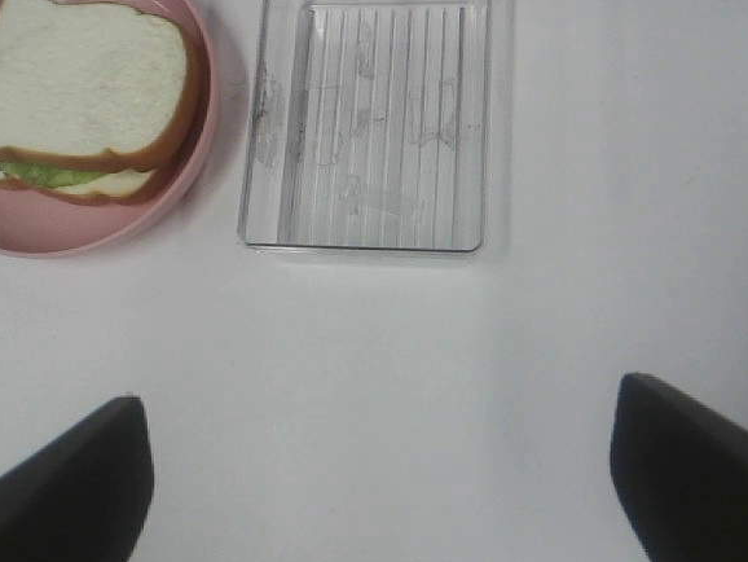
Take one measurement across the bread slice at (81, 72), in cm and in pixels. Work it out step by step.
Actual size ≈ 10.0 cm
Opposite edges: (68, 167), (91, 4)
Size in the image = √((91 - 68)² + (167 - 4)²) = 165 px
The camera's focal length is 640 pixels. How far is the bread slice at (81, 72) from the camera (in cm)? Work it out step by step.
Depth = focal length · actual size / size in the image = 640 · 10.0 / 165 = 38.8 cm
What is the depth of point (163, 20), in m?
0.380
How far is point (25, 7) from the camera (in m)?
0.393
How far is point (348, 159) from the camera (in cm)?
40.1
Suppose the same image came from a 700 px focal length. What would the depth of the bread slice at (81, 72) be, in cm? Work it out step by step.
Depth = focal length · actual size / size in the image = 700 · 10.0 / 165 = 42.4 cm
